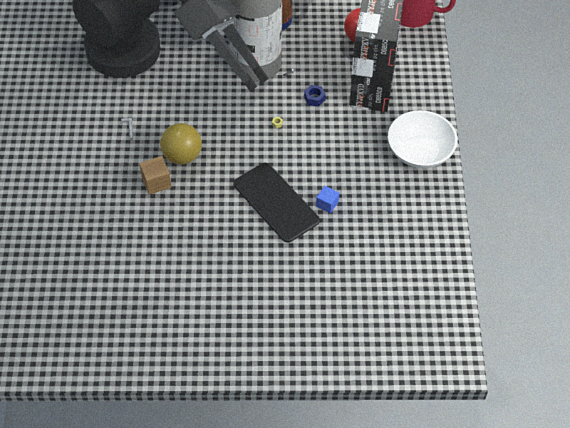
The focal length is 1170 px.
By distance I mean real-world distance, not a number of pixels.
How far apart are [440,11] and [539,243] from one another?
0.770 meters

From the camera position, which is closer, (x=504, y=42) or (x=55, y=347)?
(x=55, y=347)

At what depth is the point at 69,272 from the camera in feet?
5.859

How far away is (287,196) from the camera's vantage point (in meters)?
1.860

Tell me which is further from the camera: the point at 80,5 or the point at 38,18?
the point at 38,18

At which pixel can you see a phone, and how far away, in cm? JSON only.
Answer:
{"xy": [276, 202], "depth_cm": 185.4}

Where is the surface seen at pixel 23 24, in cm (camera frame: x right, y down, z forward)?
(-46.5, -33.7, 207.7)

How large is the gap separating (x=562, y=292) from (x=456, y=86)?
61.7 cm

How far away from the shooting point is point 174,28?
6.805 feet

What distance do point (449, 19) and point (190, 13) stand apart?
55.46 inches

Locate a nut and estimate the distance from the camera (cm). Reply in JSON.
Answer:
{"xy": [314, 100], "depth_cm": 196.3}

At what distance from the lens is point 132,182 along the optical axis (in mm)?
1884

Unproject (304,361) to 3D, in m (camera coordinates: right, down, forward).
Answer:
(0.029, 0.215, 1.705)

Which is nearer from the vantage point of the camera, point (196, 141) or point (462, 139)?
point (196, 141)

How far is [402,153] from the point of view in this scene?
1.915 m

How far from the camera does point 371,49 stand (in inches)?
72.88

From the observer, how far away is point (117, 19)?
1898mm

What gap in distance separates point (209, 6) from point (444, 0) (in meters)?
1.446

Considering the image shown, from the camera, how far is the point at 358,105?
1.968 meters
